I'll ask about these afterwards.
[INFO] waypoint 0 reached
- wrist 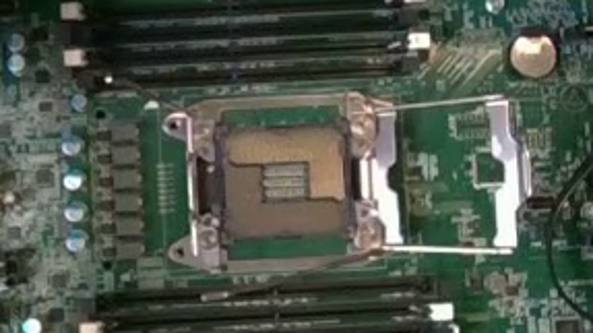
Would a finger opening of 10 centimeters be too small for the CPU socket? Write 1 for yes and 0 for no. 0
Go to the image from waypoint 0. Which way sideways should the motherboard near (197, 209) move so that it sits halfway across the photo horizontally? right
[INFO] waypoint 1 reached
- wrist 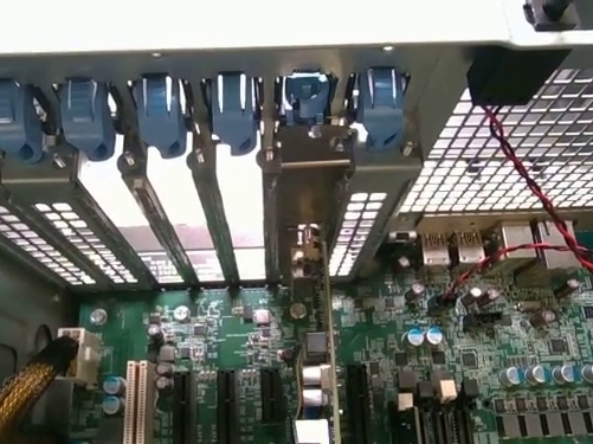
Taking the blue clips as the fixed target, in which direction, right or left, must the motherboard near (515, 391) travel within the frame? left
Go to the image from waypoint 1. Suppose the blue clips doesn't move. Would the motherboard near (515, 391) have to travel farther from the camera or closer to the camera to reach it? closer
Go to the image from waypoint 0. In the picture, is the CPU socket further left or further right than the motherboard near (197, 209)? right
